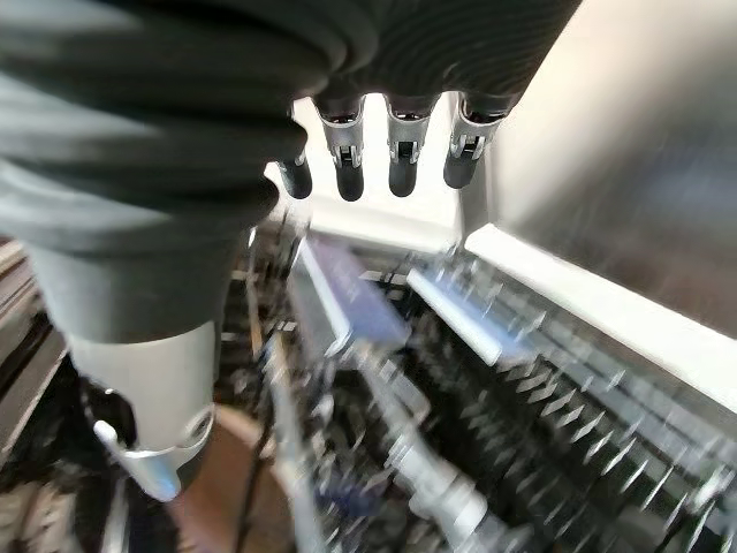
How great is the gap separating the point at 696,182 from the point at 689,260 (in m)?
0.046

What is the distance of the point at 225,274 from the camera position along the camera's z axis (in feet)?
0.262

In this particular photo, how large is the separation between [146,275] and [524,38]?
8.4 cm

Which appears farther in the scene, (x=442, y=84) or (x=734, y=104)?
(x=734, y=104)

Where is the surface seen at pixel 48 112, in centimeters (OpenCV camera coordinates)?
(-4.0, -2.3, 4.8)

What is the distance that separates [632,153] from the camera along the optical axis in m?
0.210

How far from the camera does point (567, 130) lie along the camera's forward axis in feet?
0.764

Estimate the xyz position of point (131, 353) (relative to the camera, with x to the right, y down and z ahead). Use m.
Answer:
(-0.051, 0.014, 0.085)

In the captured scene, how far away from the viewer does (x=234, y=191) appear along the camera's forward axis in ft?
0.213

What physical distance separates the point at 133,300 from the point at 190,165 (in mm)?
31

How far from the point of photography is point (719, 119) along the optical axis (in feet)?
0.559

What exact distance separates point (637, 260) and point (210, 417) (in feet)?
0.867

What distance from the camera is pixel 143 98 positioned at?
48 mm

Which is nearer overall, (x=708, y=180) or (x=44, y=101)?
(x=44, y=101)

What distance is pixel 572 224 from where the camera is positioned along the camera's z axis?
0.261 meters

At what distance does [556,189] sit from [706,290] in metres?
0.105

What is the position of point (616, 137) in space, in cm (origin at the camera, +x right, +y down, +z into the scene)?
(15.3, -8.9, 21.2)

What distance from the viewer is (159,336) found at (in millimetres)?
83

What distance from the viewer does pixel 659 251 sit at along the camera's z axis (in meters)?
0.222

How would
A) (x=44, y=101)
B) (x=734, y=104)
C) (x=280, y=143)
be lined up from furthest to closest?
(x=734, y=104) → (x=280, y=143) → (x=44, y=101)

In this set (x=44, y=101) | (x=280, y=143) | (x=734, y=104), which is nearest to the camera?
(x=44, y=101)

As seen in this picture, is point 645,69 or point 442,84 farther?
point 645,69

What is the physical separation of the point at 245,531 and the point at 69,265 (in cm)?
17.5
